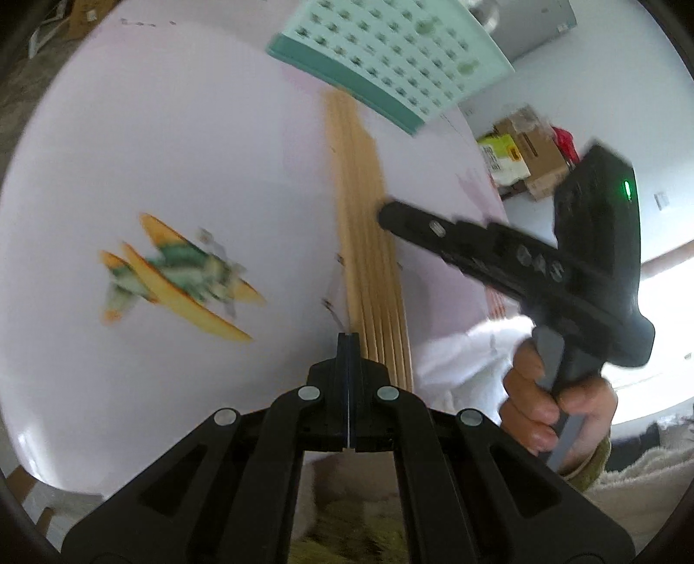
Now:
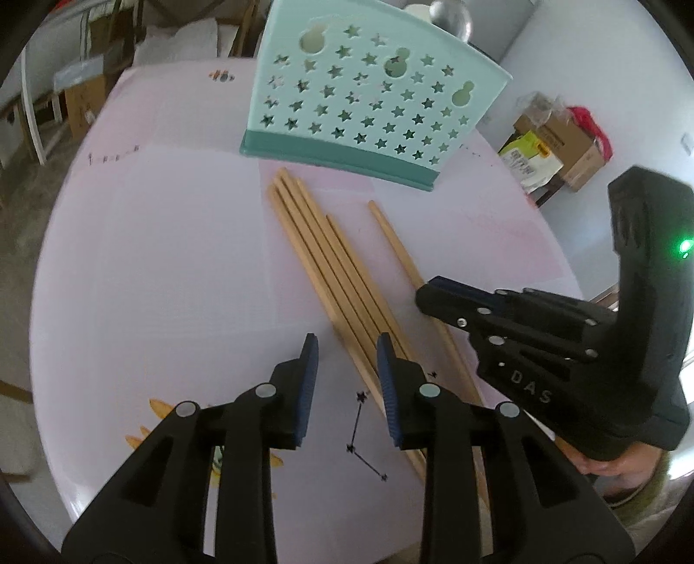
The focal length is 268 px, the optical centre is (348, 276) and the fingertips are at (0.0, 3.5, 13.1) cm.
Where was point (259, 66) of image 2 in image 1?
out of view
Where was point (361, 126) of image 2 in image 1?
[377, 63]
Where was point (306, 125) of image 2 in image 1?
[333, 47]
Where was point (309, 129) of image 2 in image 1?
[335, 51]
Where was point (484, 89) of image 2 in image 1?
[487, 70]
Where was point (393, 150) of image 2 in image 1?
[395, 91]
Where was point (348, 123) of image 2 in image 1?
[368, 57]
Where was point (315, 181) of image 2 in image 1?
[325, 92]
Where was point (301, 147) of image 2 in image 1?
[322, 64]
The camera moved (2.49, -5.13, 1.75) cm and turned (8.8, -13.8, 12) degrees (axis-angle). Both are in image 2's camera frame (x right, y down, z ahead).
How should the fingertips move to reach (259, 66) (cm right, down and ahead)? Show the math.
In image 1: out of view, so can't triangulate
Depth by eye ≈ 13.0 cm
Right of the camera ≈ -6.0 cm
Down from the camera ≈ -14.1 cm
From the fingertips = (right, down, depth) − fingertips = (-6.0, -14.1, 13.0) − (0.0, 3.5, 13.1) = (-6.0, -17.6, -0.1) cm
Is that point where the fingertips would close? no
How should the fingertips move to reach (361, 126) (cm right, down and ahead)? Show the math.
In image 1: (377, 63)
Lens distortion: too large to triangulate
Depth by eye ≈ 18.7 cm
Right of the camera ≈ 1.0 cm
Down from the camera ≈ -11.8 cm
From the fingertips = (right, down, depth) − fingertips = (1.0, -11.8, 18.7) − (0.0, 3.5, 13.1) = (1.0, -15.3, 5.6) cm
Is that point where the fingertips would close? no
